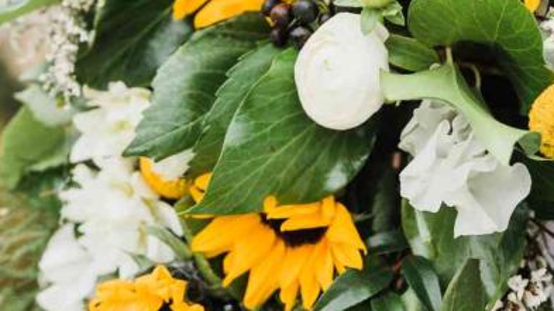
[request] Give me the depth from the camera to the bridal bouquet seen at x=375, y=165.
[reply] 1.006 metres.
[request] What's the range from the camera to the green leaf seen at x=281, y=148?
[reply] 0.945 metres.
